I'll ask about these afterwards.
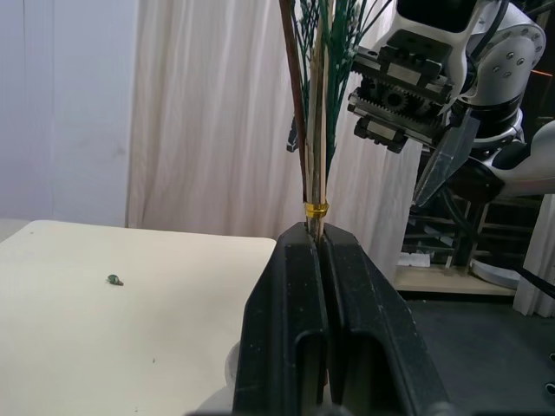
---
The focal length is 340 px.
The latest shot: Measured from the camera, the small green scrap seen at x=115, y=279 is 458 millimeters away.
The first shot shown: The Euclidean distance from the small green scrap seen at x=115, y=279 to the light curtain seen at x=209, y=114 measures 717 millimeters.
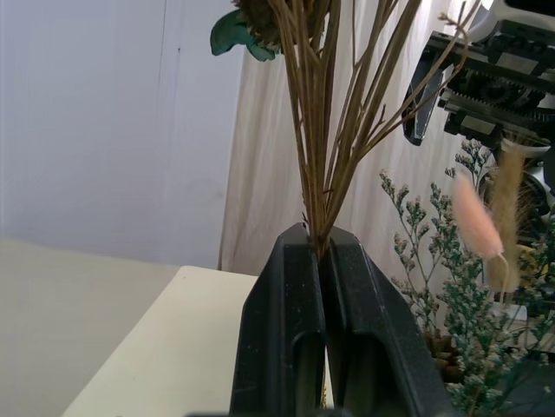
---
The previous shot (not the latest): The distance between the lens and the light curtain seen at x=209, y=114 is 1057 millimeters.
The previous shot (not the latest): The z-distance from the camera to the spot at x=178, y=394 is 290 millimeters.
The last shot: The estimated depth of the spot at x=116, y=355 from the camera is 417 millimeters.
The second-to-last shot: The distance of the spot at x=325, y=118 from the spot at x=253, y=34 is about 1053 millimeters.
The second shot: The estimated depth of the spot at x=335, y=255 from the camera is 74 millimeters.
